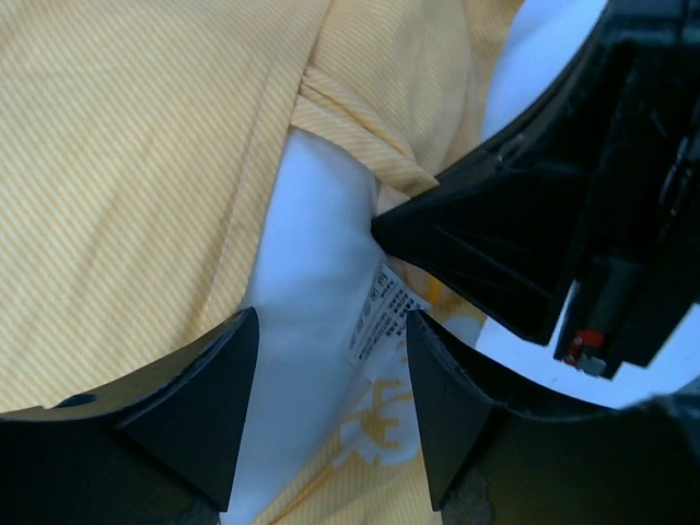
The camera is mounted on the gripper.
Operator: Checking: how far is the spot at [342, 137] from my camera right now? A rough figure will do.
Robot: 0.15 meters
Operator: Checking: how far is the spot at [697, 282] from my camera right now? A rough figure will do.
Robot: 0.09 meters
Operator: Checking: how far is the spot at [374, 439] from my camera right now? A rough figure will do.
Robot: 0.16 meters
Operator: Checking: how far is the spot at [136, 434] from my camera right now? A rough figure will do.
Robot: 0.06 meters
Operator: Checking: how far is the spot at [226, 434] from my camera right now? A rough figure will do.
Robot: 0.11 meters
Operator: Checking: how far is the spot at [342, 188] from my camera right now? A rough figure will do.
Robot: 0.15 meters
